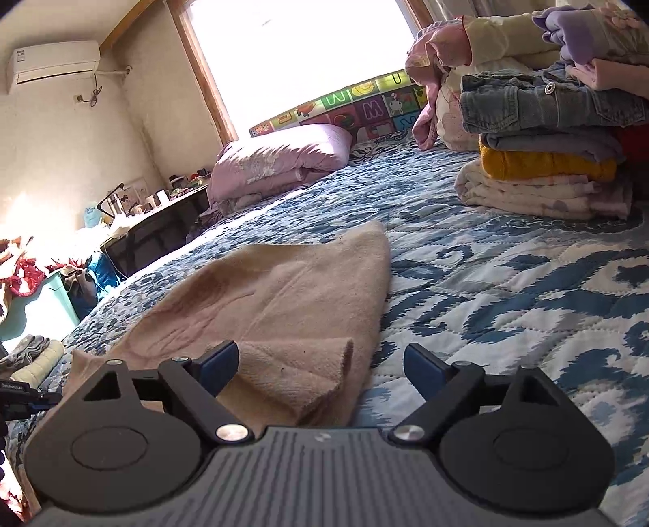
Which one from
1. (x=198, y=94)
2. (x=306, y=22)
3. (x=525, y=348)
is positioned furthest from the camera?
(x=198, y=94)

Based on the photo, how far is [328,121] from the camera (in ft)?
5.288

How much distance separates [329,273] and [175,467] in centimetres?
25.8

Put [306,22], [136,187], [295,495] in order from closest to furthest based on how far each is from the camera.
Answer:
[295,495] → [306,22] → [136,187]

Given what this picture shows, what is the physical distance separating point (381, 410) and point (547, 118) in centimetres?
30.2

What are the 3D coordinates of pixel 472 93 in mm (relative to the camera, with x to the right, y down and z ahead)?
(166, -198, 258)

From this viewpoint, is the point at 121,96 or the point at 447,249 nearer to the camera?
the point at 447,249

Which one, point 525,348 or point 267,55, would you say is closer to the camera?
point 525,348

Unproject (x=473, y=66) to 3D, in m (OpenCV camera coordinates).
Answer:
(0.369, -0.503, 0.532)

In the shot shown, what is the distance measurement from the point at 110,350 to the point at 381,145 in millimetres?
1579

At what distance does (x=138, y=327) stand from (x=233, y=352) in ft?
0.965

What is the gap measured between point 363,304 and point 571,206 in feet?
0.835

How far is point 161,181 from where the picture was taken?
2188 mm

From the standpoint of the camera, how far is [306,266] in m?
0.338

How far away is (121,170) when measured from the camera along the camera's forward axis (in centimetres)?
183.2

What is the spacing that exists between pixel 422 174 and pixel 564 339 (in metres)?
0.592

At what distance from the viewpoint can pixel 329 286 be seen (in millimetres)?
272

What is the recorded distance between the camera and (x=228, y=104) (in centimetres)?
179.6

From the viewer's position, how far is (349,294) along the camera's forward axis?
0.814ft

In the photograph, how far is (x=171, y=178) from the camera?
7.047 feet

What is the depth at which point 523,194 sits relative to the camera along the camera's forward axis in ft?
0.974

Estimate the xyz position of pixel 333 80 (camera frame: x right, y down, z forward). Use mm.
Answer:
(77, -1171, 1559)

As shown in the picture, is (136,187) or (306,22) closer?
(306,22)
